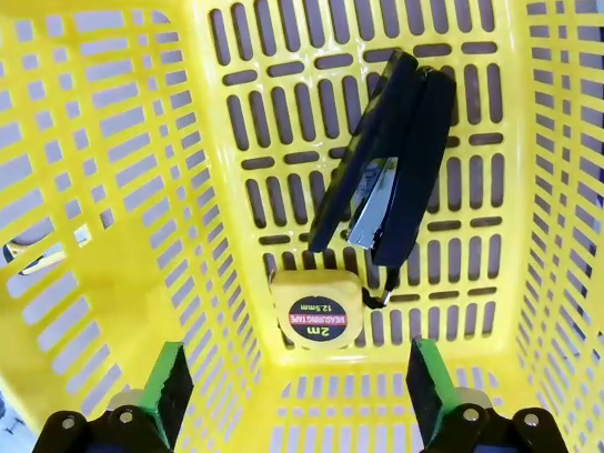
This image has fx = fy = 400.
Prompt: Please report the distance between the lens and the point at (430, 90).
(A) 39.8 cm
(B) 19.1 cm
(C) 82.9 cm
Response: (B) 19.1 cm

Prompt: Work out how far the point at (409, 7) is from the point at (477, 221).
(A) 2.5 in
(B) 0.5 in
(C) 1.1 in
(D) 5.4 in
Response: (D) 5.4 in

